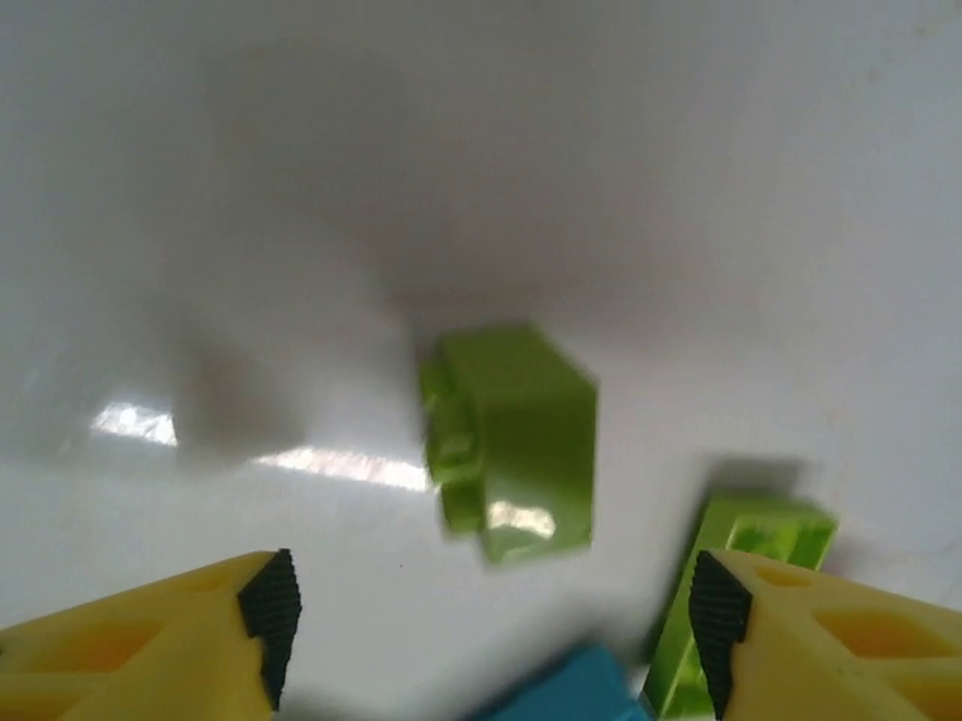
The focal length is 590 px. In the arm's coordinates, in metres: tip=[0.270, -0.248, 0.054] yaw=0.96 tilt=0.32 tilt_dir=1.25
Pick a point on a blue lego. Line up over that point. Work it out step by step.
Blue lego: at (582, 690)
Where the gripper would land: (483, 561)
Offset right in the image ≈ 0.030 m
Offset up in the image ≈ -0.062 m
Image right, in the arm's axes = (cos(yaw), sin(yaw)) = (cos(0.96), sin(0.96)) = (0.574, 0.819)
Image up, in the arm's axes = (-sin(yaw), cos(yaw)) = (-0.819, 0.574)
Move = offset right × image right + offset up × image up = 0.030 × (0.574, 0.819) + (-0.062) × (-0.819, 0.574) = (0.068, -0.011) m
New position = tip + move = (0.270, -0.248) + (0.068, -0.011) = (0.338, -0.259) m
Length of the move = √(0.068² + (-0.011)²) = 0.069 m
Lined up before the move (within 0.02 m)? 0.069 ≥ 0.02, so no
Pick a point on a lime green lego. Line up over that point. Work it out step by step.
Lime green lego: at (508, 406)
Where the gripper would land: (483, 561)
Offset right in the image ≈ 0.004 m
Offset up in the image ≈ 0.027 m
Image right, in the arm's axes = (cos(yaw), sin(yaw)) = (cos(0.96), sin(0.96)) = (0.574, 0.819)
Image up, in the arm's axes = (-sin(yaw), cos(yaw)) = (-0.819, 0.574)
Move = offset right × image right + offset up × image up = 0.004 × (0.574, 0.819) + 0.027 × (-0.819, 0.574) = (-0.020, 0.019) m
New position = tip + move = (0.270, -0.248) + (-0.020, 0.019) = (0.250, -0.229) m
Length of the move = √((-0.020)² + 0.019²) = 0.028 m
Lined up before the move (within 0.02 m)? 0.028 ≥ 0.02, so no
